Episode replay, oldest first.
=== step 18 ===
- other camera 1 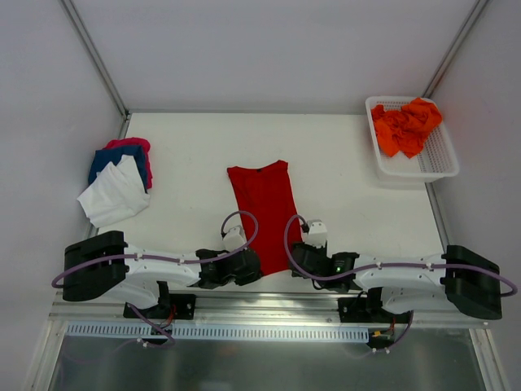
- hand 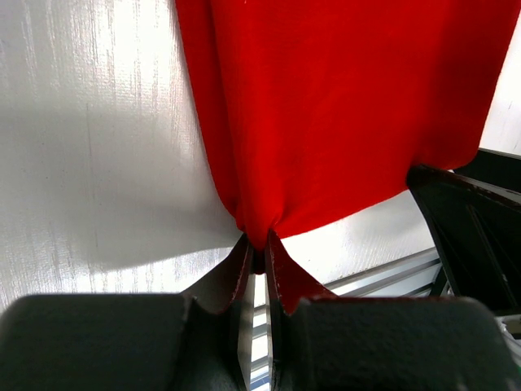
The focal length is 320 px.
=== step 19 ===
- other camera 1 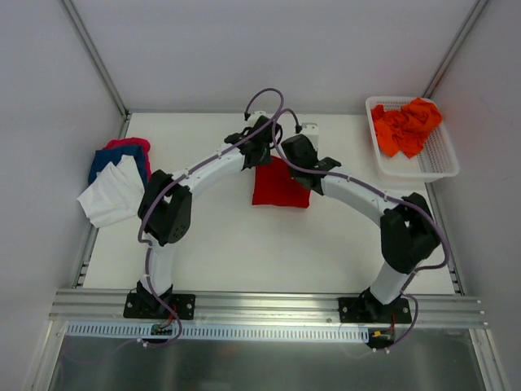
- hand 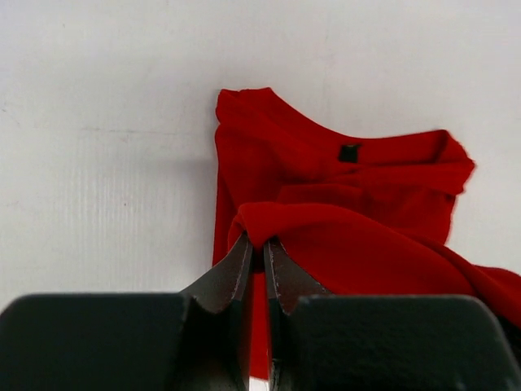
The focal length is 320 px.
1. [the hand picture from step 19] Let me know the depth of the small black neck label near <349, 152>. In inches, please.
10.2
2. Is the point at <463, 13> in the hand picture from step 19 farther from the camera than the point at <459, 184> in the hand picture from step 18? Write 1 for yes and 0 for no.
1
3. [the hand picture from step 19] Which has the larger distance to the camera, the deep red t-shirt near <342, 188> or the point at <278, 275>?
deep red t-shirt near <342, 188>
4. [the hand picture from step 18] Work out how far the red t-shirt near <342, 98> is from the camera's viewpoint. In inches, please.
5.2
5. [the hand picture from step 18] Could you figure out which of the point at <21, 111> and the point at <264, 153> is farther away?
point at <264, 153>
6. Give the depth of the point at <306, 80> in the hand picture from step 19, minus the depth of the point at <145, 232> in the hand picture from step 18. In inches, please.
5.0
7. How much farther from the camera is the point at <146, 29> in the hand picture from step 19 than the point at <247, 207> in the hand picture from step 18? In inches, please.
4.2
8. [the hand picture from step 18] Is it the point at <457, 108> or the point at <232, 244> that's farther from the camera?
point at <457, 108>
